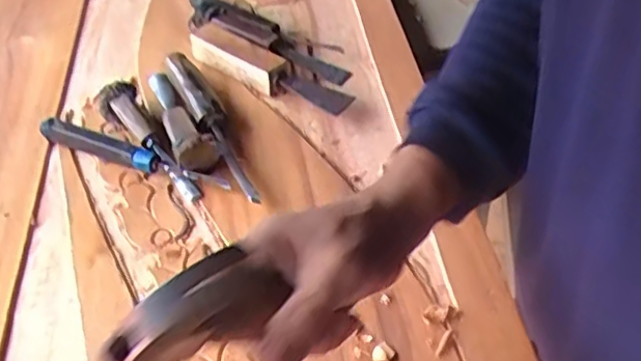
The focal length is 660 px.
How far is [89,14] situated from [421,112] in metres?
0.60

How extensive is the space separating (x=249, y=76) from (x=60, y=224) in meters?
0.25

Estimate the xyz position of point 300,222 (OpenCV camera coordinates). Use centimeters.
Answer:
(-1.1, 2.4, 36.8)

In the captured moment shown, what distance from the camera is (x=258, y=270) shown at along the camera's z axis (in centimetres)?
34.0

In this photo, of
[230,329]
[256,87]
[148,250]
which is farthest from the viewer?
[256,87]

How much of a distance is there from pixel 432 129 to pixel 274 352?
0.18 metres

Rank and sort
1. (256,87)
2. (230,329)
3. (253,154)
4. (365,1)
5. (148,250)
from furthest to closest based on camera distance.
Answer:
(365,1)
(256,87)
(253,154)
(148,250)
(230,329)

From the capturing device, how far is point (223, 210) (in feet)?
1.98

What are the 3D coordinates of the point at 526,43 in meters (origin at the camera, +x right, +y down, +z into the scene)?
(0.129, -0.086, 0.412)

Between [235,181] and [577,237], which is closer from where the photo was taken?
[577,237]

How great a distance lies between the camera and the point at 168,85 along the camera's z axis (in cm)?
73.4

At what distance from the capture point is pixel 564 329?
15.76 inches

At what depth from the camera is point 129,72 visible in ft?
2.53

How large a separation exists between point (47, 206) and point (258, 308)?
382mm

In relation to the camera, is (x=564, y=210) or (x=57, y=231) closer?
(x=564, y=210)

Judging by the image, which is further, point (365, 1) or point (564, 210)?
point (365, 1)

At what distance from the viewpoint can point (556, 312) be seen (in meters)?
0.40

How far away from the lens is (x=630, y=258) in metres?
0.32

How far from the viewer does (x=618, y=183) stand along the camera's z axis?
12.09 inches

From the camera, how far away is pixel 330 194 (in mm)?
610

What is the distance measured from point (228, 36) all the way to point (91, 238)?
288mm

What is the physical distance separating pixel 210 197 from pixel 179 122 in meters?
0.09

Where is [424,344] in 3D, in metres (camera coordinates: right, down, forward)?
(0.078, 0.123, 0.491)
